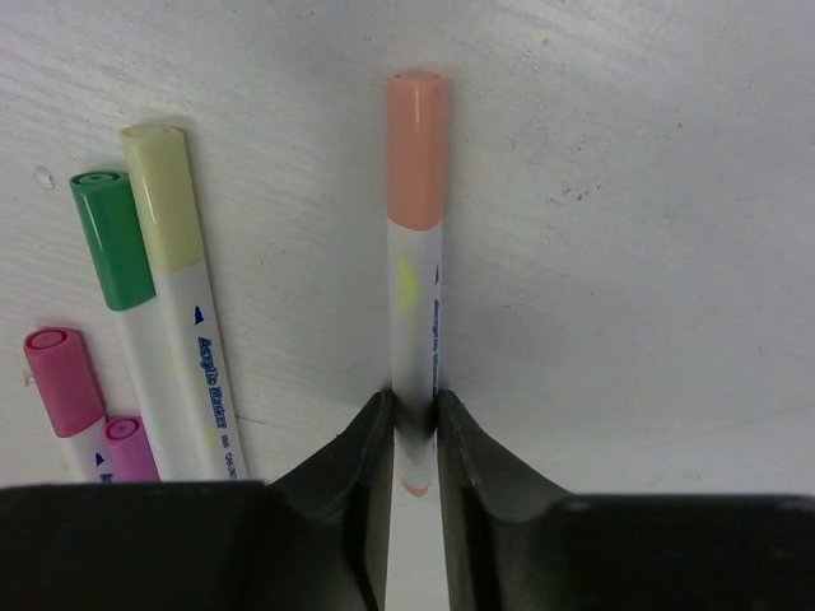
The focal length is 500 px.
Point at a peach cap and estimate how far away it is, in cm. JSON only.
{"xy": [417, 150], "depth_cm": 10.3}
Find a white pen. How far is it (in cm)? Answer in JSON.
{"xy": [415, 293], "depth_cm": 11.9}
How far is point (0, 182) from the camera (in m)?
0.113
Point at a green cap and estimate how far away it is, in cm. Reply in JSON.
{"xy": [112, 239], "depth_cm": 11.3}
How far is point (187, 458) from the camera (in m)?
0.151
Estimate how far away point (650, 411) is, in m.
0.159
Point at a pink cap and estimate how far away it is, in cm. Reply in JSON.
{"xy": [63, 379], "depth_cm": 13.4}
